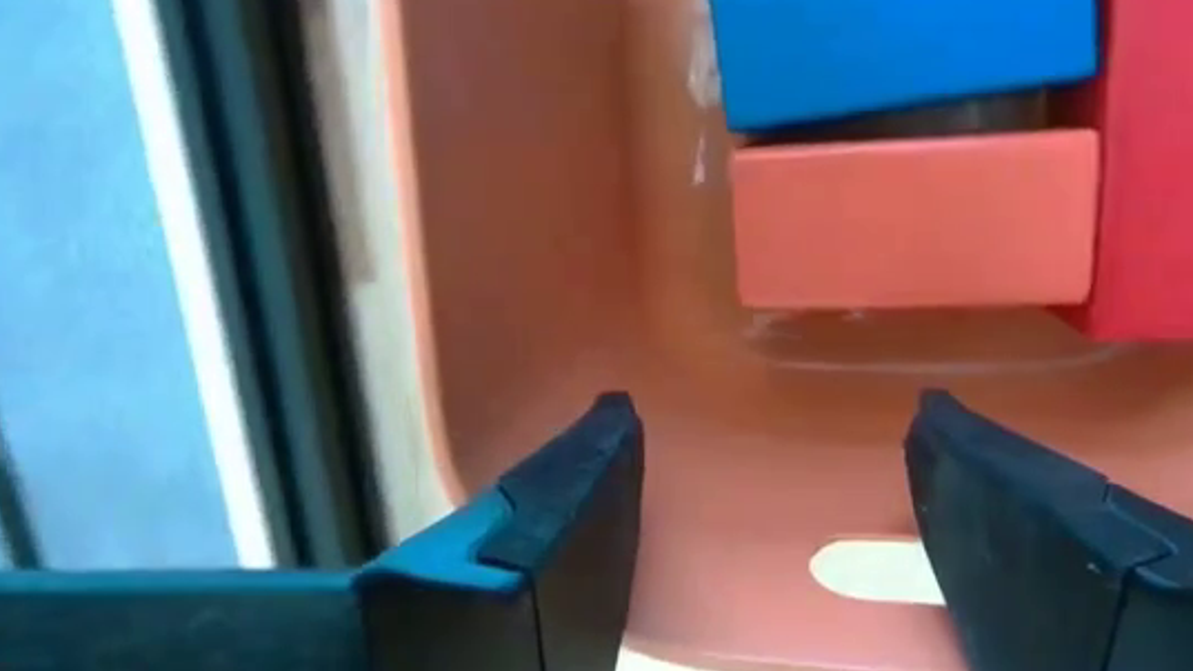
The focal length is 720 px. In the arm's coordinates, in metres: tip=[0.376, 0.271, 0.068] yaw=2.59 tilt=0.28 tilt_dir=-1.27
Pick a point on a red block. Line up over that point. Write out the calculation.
Red block: at (1191, 101)
Spot straight below the gripper: (804, 350)
Error right in the image ≈ 0.061 m
Error up in the image ≈ 0.049 m
Image right, in the arm's axes = (cos(yaw), sin(yaw)) = (cos(2.59), sin(2.59)) = (-0.852, 0.524)
Image up, in the arm's axes = (-sin(yaw), cos(yaw)) = (-0.524, -0.852)
Move = error right · image right + error up · image up = 0.061 · (-0.852, 0.524) + 0.049 · (-0.524, -0.852) = (-0.078, -0.010) m
Target = tip + move = (0.376, 0.271) + (-0.078, -0.010) = (0.298, 0.261) m
Distance to move = √((-0.078)² + (-0.010)²) = 0.079 m
Lined up to begin with (within 0.02 m)? 0.079 ≥ 0.02, so no
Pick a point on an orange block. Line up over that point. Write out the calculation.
Orange block: at (900, 223)
Spot straight below the gripper: (804, 350)
Error right in the image ≈ 0.019 m
Error up in the image ≈ 0.030 m
Image right, in the arm's axes = (cos(yaw), sin(yaw)) = (cos(2.59), sin(2.59)) = (-0.852, 0.524)
Image up, in the arm's axes = (-sin(yaw), cos(yaw)) = (-0.524, -0.852)
Move = error right · image right + error up · image up = 0.019 · (-0.852, 0.524) + 0.030 · (-0.524, -0.852) = (-0.032, -0.016) m
Target = tip + move = (0.376, 0.271) + (-0.032, -0.016) = (0.344, 0.255) m
Distance to move = √((-0.032)² + (-0.016)²) = 0.036 m
Lined up to begin with (within 0.02 m)? 0.036 ≥ 0.02, so no
